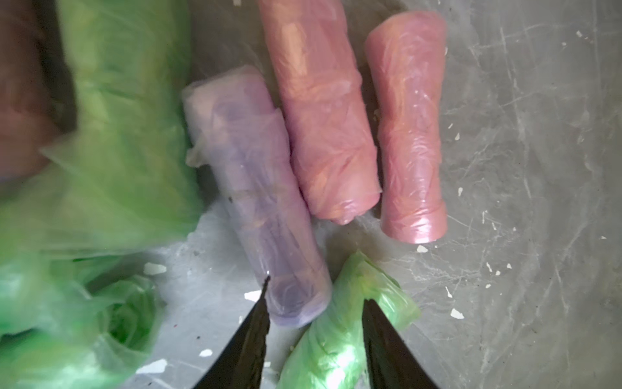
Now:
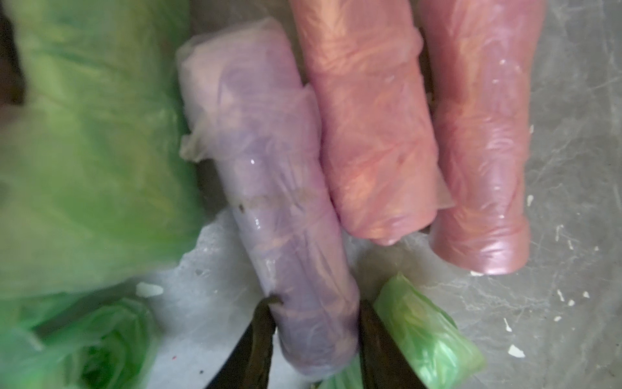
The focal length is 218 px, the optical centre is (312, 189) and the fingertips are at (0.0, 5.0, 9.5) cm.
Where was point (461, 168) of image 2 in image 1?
[395, 166]
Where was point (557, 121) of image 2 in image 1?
[477, 130]
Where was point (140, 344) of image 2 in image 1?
[147, 313]
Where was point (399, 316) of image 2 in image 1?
[355, 279]
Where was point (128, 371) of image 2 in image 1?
[139, 333]
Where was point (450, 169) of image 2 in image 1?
[389, 167]
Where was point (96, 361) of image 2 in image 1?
[115, 323]
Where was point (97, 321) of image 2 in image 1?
[116, 291]
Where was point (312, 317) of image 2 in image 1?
[285, 280]
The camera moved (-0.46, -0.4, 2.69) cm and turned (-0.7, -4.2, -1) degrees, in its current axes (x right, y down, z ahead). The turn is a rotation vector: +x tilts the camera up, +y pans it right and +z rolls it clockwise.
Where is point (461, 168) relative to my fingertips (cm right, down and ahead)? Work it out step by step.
In image 1: (395, 166)
Lens distortion: small
Corrected for the turn = (395, 166) rotated by (0.7, 4.2, 1) degrees = (414, 164)
Disparity in x = 414 - 461 = -47 px
Pixels from centre = 414 - 312 = 102 px
Depth = (focal length · move right - pixels from centre · move ahead) / disparity = (218 · (-0.46) - 102 · 2.69) / (-47) = (-100.28 - 274.38) / (-47) = -374.66 / (-47) = 8.0 cm
Right of the camera = (x - centre x) · depth / focal length = (461 - 312) · 8.0 / 218 = 5.5 cm
Down from the camera = (y - centre y) · depth / focal length = (168 - 189) · 8.0 / 218 = -0.8 cm
Offset = (right, down, depth) - fingertips = (5.5, -0.8, 8.0) - (0.0, 5.0, 9.5) = (5.5, -5.8, -1.5) cm
Between the fingers? no
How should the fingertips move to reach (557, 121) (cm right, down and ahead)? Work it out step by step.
In image 1: (477, 130)
Lens distortion: small
Corrected for the turn = (477, 130) rotated by (0.7, 4.2, 1) degrees = (505, 127)
Disparity in x = 505 - 557 = -52 px
Pixels from centre = 505 - 312 = 193 px
Depth = (focal length · move right - pixels from centre · move ahead) / disparity = (218 · (-0.46) - 193 · 2.69) / (-52) = (-100.28 - 519.17) / (-52) = -619.45 / (-52) = 11.9 cm
Right of the camera ≈ 13.4 cm
Down from the camera ≈ -3.5 cm
Offset = (right, down, depth) - fingertips = (13.4, -3.5, 11.9) - (0.0, 5.0, 9.5) = (13.4, -8.5, 2.4) cm
Between the fingers? no
